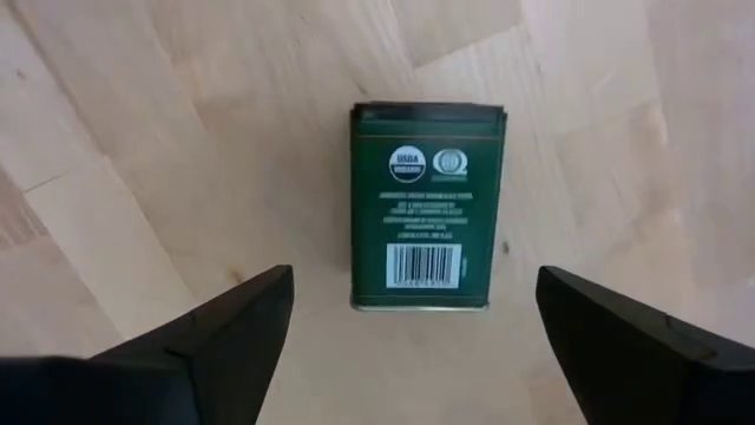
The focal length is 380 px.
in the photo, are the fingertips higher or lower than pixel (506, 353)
higher

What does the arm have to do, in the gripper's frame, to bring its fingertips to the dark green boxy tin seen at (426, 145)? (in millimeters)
6 millimetres to the right; 31 millimetres up; 40 millimetres forward

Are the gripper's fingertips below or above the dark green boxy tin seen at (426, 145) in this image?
below

